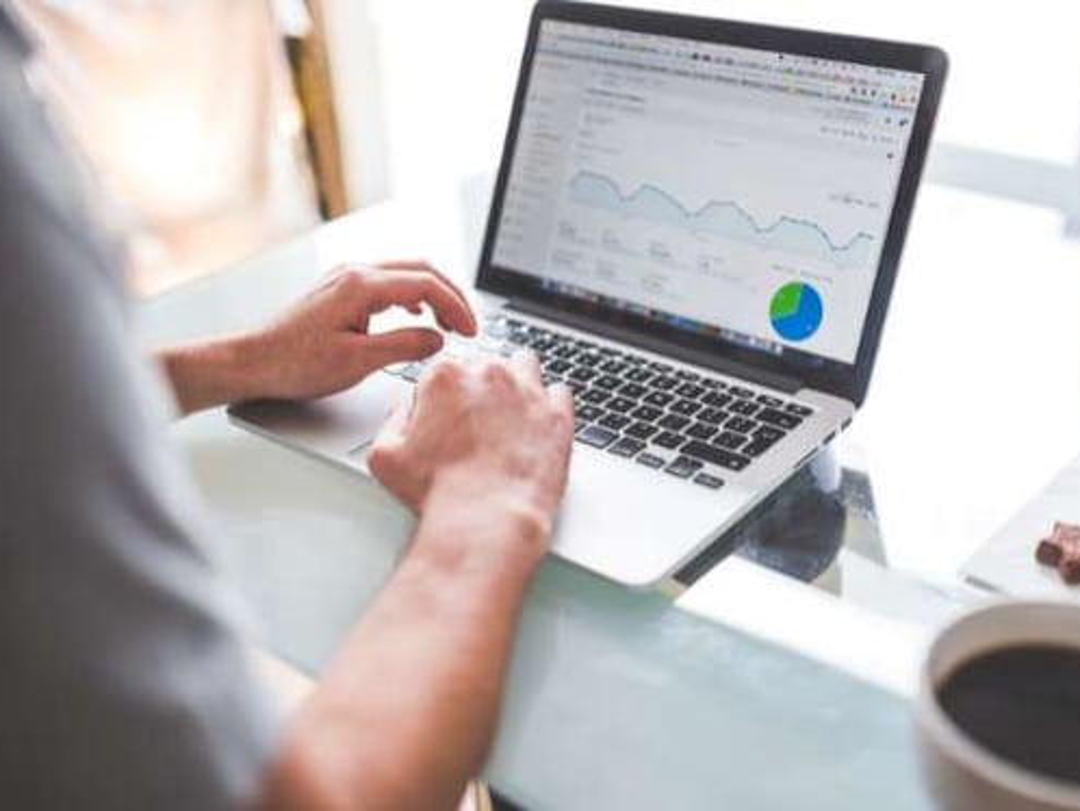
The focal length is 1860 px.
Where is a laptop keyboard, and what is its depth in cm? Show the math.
Pixel: (647, 404)
Edge pixels: (391, 369), (773, 443)
Size in the image = sqrt((773 - 391)^2 + (443 - 369)^2) = 389 px
Actual size: about 24.5 cm
Distance = focal length * actual size / size in the image = 1860 * 24.5 / 389 = 117.1 cm
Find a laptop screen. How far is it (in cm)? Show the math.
Pixel: (708, 185)
Edge pixels: (512, 150), (890, 215)
Size in the image = sqrt((890 - 512)^2 + (215 - 150)^2) = 384 px
Actual size: about 25.7 cm
Distance = focal length * actual size / size in the image = 1860 * 25.7 / 384 = 124.5 cm
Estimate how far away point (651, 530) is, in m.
1.058
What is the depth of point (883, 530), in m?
1.115
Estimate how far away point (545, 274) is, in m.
1.322
